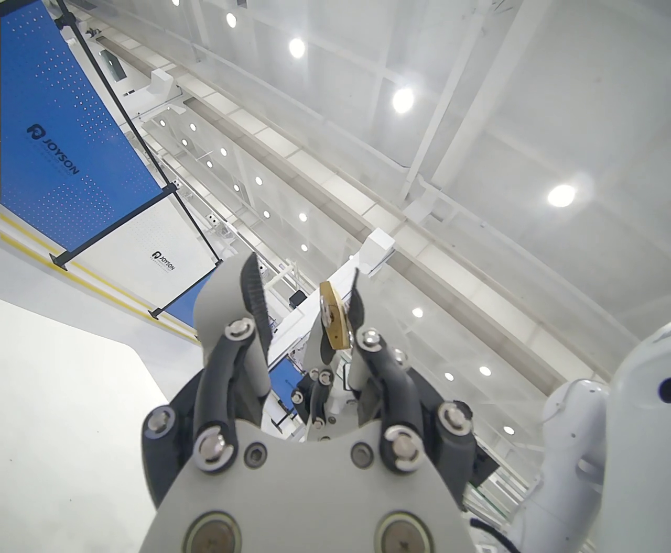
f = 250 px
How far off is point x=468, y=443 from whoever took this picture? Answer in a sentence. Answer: The z-distance from the camera to point x=468, y=443 is 72 mm.
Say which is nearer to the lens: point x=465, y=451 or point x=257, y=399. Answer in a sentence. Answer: Out of point x=465, y=451 and point x=257, y=399, closest to the camera is point x=465, y=451.
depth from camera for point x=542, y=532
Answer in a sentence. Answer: The picture puts point x=542, y=532 at a depth of 334 mm.
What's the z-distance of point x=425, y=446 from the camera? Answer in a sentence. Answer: Along the camera's viewing axis, point x=425, y=446 is 75 mm out.
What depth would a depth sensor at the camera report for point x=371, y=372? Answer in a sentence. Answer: Point x=371, y=372 sits 87 mm from the camera.
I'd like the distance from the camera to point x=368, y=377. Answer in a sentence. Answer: The camera's distance to point x=368, y=377 comes out to 89 mm.
